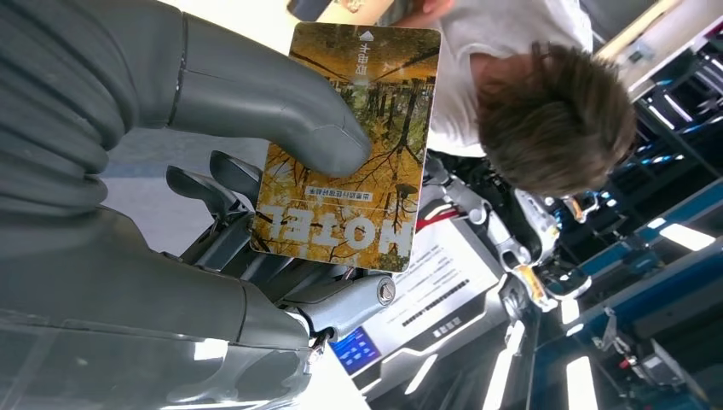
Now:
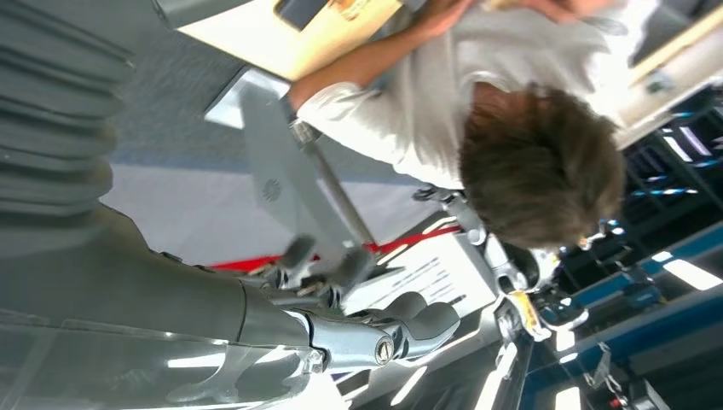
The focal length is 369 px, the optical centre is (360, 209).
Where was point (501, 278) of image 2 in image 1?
[505, 254]
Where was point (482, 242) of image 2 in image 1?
[483, 220]
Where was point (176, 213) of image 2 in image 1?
[180, 221]
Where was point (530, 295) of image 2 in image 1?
[535, 269]
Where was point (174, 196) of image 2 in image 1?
[177, 205]
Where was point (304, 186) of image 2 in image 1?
hidden
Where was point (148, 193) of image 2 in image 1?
[153, 203]
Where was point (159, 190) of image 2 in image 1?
[162, 199]
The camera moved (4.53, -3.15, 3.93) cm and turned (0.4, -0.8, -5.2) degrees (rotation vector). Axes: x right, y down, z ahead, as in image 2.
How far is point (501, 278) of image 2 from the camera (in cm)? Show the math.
In image 1: (505, 254)
Lens distortion: small
With the camera's turn undone = (505, 254) rotated by (-0.4, 0.8, 5.2) degrees = (506, 270)
Disparity in y = 270 - 278 = -8 px, too small to triangulate
Depth by eye ≈ 171.1 cm
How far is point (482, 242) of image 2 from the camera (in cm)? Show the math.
In image 1: (483, 220)
Lens distortion: small
With the camera's turn undone = (483, 220) rotated by (-0.4, 0.8, 5.2) degrees = (487, 234)
Disparity in y = 234 - 242 = -8 px, too small to triangulate
Depth by eye ≈ 175.9 cm
